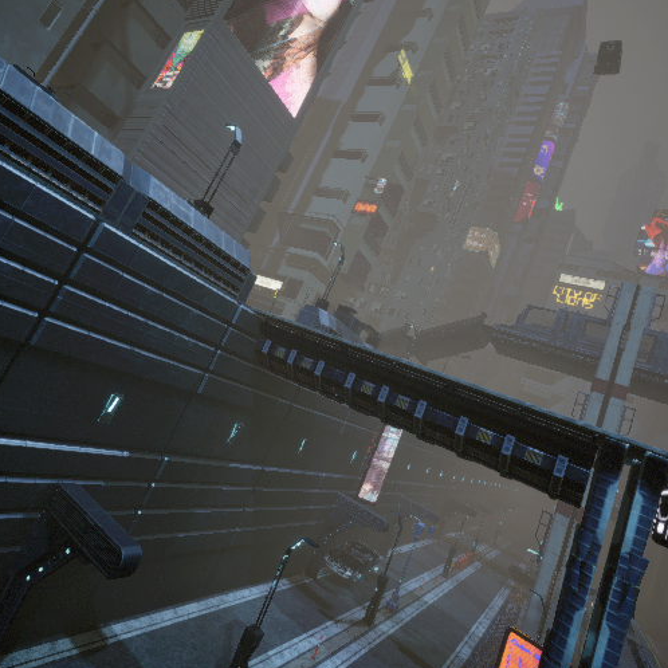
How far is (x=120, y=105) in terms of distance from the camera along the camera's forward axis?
77.3 ft

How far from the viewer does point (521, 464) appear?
12240mm

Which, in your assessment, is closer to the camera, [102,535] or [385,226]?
[102,535]

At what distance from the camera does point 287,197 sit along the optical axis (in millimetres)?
56485

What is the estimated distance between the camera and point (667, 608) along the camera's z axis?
80591 millimetres

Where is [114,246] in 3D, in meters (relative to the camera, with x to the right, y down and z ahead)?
(-6.07, -2.47, 11.75)

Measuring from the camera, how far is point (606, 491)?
11.0 metres

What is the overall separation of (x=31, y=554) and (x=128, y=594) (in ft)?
18.2

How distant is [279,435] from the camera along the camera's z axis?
2124 centimetres

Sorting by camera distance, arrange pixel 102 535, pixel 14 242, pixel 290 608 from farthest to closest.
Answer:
pixel 290 608 → pixel 102 535 → pixel 14 242

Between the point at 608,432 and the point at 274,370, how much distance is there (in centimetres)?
1150

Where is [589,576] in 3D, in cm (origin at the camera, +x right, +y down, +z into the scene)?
(606, 568, 1067)

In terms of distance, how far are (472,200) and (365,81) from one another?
93.4ft

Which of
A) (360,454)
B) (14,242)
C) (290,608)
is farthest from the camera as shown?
(360,454)

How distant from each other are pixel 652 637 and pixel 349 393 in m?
66.3

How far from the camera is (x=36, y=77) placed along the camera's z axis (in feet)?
76.1

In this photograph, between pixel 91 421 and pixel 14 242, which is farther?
pixel 91 421

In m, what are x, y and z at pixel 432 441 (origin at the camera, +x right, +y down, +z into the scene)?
(3.15, 3.39, 14.03)

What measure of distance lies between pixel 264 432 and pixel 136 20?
24095 millimetres

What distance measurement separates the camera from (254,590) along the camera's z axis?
73.9 ft

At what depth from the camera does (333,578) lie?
28.2m

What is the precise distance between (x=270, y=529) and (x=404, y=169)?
48.8 meters
